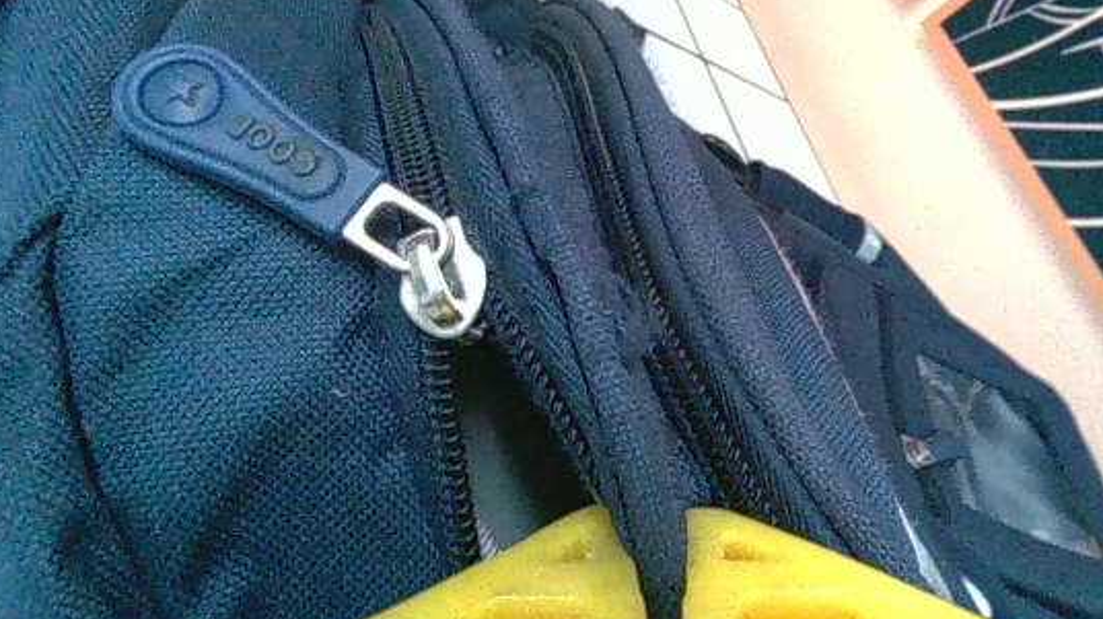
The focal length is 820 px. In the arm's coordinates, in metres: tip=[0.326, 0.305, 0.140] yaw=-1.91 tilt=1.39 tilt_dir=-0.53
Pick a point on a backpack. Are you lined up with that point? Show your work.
Backpack: at (192, 432)
Spot straight below the gripper: (661, 555)
Error right in the picture ≈ -0.048 m
Error up in the picture ≈ 0.003 m
Picture right, in the arm's axes = (cos(yaw), sin(yaw)) = (cos(-1.91), sin(-1.91)) = (-0.333, -0.943)
Picture up, in the arm's axes = (-sin(yaw), cos(yaw)) = (0.943, -0.333)
Move = error right × picture right + error up × picture up = -0.048 × (-0.333, -0.943) + 0.003 × (0.943, -0.333) = (0.019, 0.044) m
New position = tip + move = (0.326, 0.305) + (0.019, 0.044) = (0.345, 0.349) m
Distance to move = √(0.019² + 0.044²) = 0.048 m
Lined up (within 0.02 m)? 0.048 ≥ 0.02, so no
